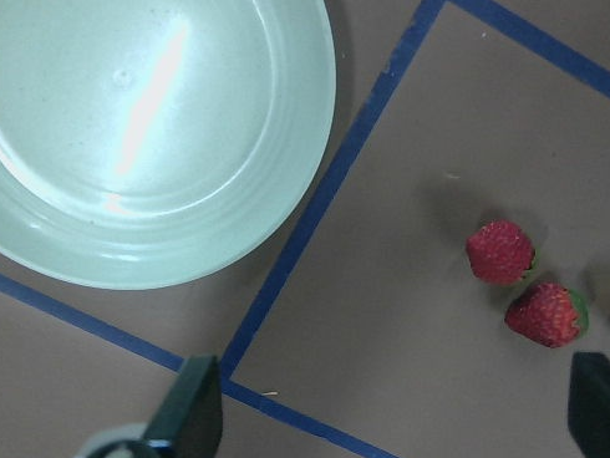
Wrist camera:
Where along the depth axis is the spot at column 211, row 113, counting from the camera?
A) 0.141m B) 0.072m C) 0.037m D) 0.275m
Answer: D
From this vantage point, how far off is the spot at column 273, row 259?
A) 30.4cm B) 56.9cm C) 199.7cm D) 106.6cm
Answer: A
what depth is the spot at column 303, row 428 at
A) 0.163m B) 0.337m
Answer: B
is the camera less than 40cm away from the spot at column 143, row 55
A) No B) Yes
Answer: B
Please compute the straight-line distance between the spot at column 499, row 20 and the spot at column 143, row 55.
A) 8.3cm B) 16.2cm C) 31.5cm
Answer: B
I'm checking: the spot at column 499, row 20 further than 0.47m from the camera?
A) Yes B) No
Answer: B
